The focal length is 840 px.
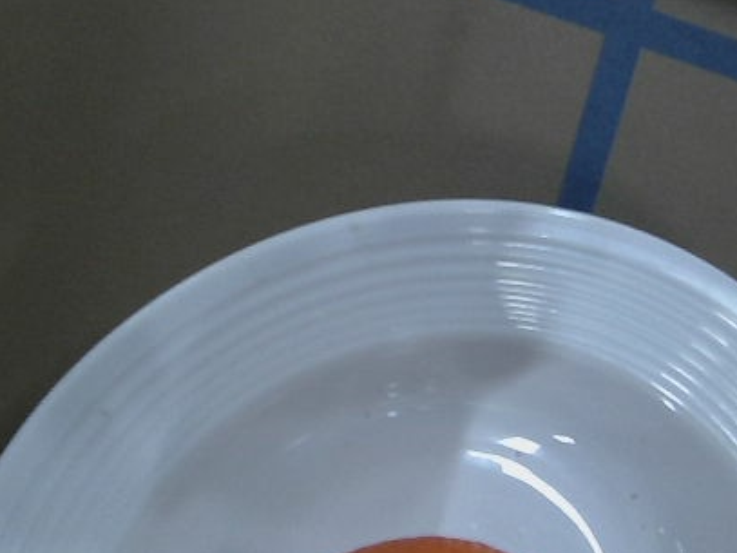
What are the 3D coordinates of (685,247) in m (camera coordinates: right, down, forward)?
(0.083, -0.008, 0.219)

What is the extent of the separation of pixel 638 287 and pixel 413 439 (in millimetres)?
61

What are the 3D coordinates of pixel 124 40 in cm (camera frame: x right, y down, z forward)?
(-5.7, -5.5, 19.6)

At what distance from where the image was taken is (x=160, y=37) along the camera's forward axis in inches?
7.75

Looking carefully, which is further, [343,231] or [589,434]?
[589,434]

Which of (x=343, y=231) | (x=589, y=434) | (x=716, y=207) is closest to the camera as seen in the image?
(x=343, y=231)

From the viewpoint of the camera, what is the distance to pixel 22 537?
0.167 meters

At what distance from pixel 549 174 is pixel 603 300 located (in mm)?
44

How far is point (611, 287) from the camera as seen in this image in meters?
0.181

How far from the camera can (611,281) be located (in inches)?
7.11

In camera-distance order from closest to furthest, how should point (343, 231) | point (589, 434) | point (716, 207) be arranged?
point (343, 231)
point (589, 434)
point (716, 207)

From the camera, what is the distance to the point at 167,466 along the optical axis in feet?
0.573

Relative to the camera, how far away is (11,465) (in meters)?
0.164

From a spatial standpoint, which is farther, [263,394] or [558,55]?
[558,55]

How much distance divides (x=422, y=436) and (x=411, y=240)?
0.050m

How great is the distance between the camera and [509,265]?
0.178 m

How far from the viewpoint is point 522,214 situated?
176 millimetres

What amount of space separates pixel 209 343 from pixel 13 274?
0.057 metres

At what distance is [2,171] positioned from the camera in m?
0.193

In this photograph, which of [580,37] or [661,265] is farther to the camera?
[580,37]

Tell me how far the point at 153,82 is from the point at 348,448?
0.316 feet

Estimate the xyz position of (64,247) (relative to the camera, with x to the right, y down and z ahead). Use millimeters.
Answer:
(-70, -7, 196)
